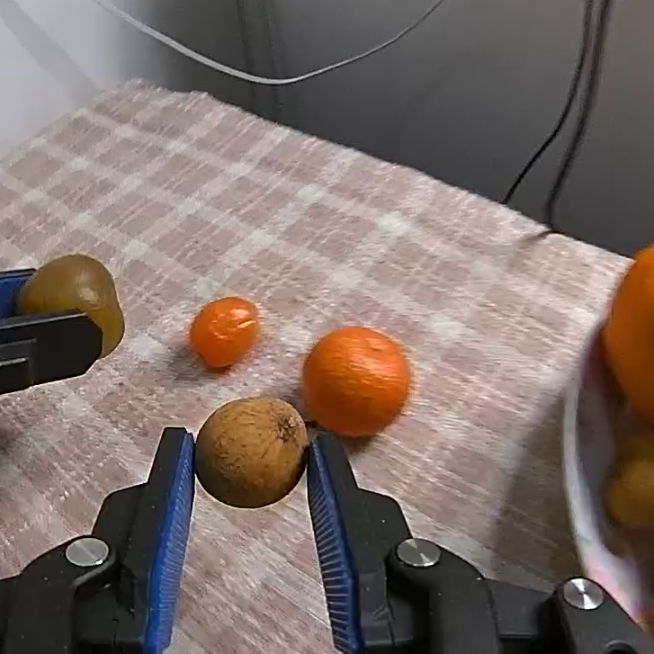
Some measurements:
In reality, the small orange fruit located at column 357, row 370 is 35 mm wide.
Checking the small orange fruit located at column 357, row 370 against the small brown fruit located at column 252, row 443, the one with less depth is the small brown fruit.
